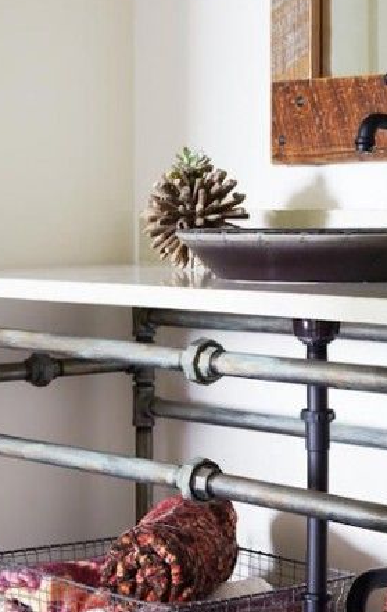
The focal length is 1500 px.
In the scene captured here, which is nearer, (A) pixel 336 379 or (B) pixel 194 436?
(A) pixel 336 379

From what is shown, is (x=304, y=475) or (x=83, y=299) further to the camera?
(x=304, y=475)

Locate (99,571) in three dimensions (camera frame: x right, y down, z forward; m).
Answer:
(-0.14, 0.40, 2.24)

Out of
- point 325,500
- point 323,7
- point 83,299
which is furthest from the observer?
point 323,7

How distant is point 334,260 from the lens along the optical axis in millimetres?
1774

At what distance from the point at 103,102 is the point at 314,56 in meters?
0.53

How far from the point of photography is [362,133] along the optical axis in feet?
6.44

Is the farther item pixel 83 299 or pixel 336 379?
pixel 83 299

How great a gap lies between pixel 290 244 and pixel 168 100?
103 cm

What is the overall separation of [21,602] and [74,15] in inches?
43.0

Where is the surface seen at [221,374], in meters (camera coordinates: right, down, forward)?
(0.03, 0.08, 1.81)

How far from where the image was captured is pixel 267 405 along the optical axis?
2554mm

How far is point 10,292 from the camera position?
2101mm

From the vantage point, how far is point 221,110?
8.63 ft

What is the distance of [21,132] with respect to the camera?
8.74 feet

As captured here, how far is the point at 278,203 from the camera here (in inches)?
98.8

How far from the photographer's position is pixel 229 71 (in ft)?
8.57

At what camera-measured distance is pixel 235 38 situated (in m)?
2.60

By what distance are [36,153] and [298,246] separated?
102 centimetres

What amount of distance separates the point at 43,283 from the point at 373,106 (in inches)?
24.1

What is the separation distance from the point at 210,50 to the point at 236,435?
0.68 meters

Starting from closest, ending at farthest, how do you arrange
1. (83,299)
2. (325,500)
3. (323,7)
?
(325,500)
(83,299)
(323,7)

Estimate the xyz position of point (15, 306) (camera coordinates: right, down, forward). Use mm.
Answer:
(-318, 0, 2671)
